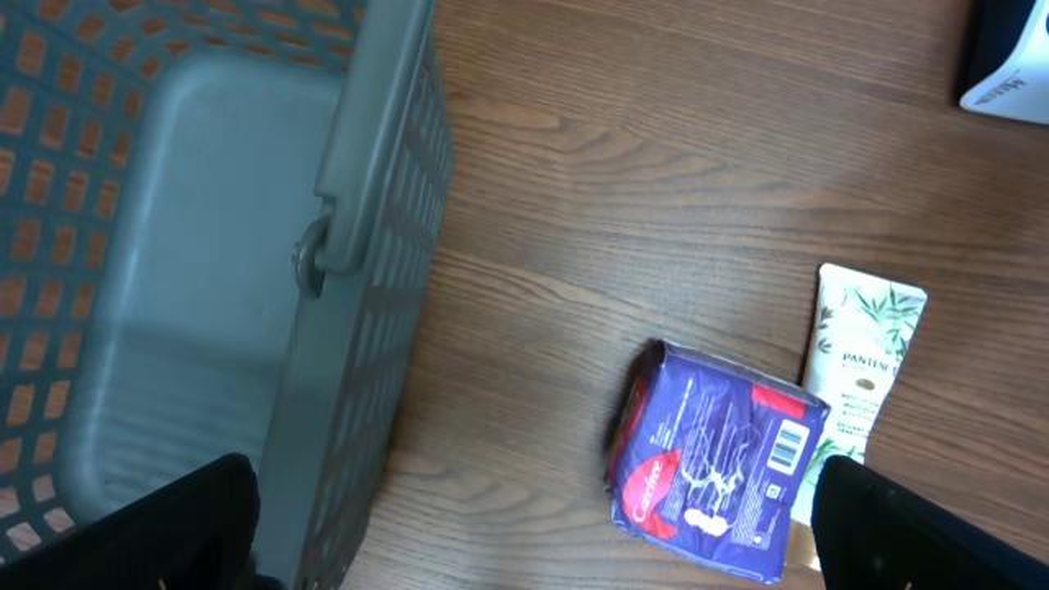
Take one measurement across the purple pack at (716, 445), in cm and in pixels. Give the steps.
Actual size ≈ 13.0 cm
Endpoints: (684, 554), (740, 366)
Size in the image = √((740 − 684)² + (554 − 366)²) = 196 px
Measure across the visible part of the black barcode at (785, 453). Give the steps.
Actual size ≈ 3.3 cm
Endpoints: (779, 471), (797, 423)
Size in the image = √((797 − 779)² + (471 − 423)²) = 51 px
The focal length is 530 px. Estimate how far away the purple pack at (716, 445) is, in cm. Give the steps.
Distance from the camera = focal length × actual size ÷ size in the image = 530 × 13.0 ÷ 196 = 35.2 cm
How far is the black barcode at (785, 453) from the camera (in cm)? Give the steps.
Distance from the camera = focal length × actual size ÷ size in the image = 530 × 3.3 ÷ 51 = 34.3 cm
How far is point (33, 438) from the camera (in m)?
0.373
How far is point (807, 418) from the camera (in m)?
0.350
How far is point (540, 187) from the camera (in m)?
0.416
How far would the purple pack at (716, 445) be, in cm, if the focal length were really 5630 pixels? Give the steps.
Distance from the camera = focal length × actual size ÷ size in the image = 5630 × 13.0 ÷ 196 = 373.4 cm
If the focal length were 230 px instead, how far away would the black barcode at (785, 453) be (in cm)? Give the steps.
Distance from the camera = focal length × actual size ÷ size in the image = 230 × 3.3 ÷ 51 = 14.9 cm
